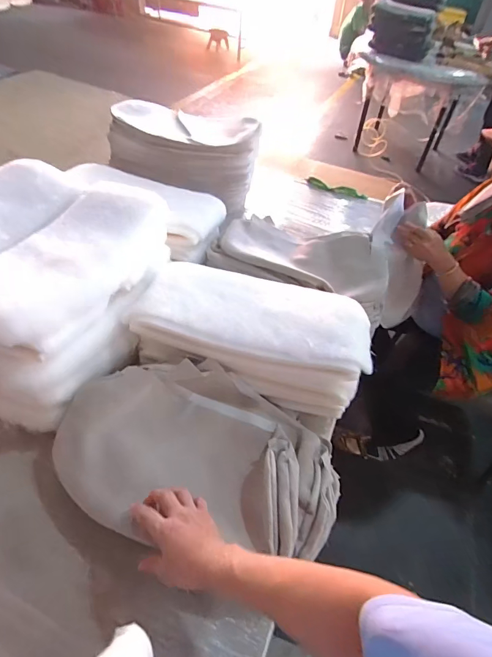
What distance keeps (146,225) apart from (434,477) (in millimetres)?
1372

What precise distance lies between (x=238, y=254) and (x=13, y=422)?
1.945ft

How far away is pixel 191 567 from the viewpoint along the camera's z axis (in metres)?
0.507

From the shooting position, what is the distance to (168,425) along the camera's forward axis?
719mm

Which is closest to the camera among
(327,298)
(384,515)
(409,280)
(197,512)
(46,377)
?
(197,512)

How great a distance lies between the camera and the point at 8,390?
67.6 centimetres

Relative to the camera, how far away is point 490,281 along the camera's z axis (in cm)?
104.9

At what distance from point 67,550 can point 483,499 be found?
4.675ft

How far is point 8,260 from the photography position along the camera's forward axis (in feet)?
2.350

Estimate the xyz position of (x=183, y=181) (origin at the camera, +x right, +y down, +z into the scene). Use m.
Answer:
(-0.204, -0.479, 1.278)

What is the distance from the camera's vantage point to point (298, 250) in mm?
1121

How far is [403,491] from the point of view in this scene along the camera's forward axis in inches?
57.37

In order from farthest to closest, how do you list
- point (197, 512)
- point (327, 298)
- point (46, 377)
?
point (327, 298) > point (46, 377) > point (197, 512)

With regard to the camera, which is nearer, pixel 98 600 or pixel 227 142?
pixel 98 600

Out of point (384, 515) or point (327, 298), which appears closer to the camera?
point (327, 298)

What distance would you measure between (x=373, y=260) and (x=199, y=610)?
84.4 centimetres

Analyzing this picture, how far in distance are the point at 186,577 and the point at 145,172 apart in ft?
3.855

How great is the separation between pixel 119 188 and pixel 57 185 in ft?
0.435

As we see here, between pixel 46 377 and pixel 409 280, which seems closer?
pixel 46 377

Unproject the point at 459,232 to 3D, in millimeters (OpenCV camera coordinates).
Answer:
(654, -295, 1178)

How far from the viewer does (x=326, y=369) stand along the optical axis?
2.365 ft

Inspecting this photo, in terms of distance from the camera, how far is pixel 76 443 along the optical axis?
67.2 cm

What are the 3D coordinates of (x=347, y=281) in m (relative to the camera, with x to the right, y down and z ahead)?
(0.266, -0.123, 1.011)
